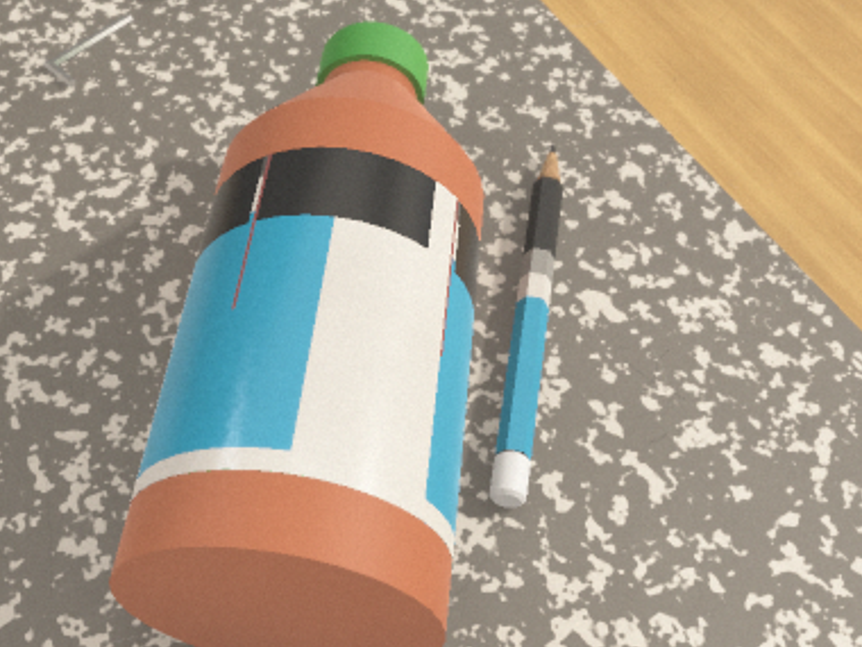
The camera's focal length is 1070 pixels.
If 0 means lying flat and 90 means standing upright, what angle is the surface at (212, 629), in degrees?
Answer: 90
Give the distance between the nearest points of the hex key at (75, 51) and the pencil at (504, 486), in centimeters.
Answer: 14.5
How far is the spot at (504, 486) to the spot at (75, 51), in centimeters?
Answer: 20.1
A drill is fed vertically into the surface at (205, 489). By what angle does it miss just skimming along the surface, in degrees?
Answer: 65
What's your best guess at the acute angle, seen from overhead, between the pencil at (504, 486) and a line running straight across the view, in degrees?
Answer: 81
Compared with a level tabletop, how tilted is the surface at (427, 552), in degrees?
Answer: 56
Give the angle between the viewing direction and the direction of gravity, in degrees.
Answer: 35
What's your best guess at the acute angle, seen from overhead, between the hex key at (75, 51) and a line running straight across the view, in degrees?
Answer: 48
